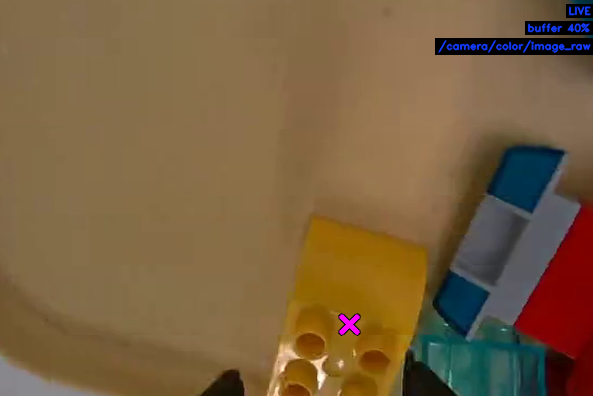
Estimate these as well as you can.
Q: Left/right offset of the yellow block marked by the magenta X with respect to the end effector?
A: 0.6 cm to the right
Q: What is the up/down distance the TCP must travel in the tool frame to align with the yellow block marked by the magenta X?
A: 0.5 cm up
